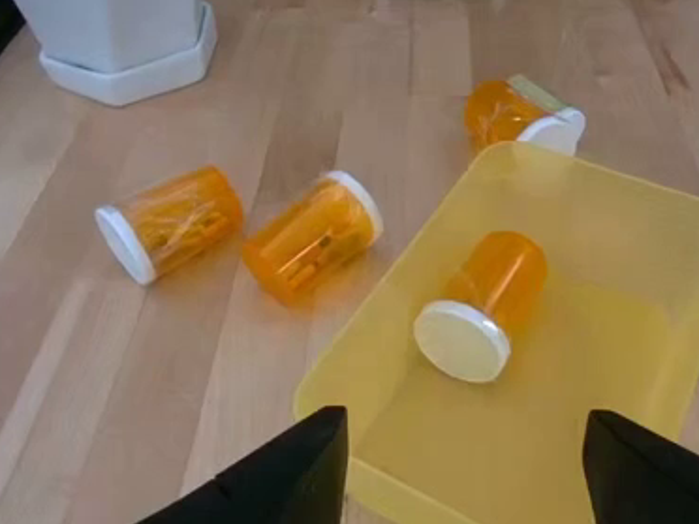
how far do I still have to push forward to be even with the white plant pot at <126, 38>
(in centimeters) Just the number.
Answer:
36.5
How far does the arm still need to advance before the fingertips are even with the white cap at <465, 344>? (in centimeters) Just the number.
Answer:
16.4
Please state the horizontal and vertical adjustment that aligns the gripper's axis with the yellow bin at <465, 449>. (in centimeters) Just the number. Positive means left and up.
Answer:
[-1.3, -8.8]
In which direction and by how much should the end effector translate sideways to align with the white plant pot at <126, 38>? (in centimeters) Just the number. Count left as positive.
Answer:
21.0
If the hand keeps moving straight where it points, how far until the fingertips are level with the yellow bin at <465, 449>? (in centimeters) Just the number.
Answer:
14.7
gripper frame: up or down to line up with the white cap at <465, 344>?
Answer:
down
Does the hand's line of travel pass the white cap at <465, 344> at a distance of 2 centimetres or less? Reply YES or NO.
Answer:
NO
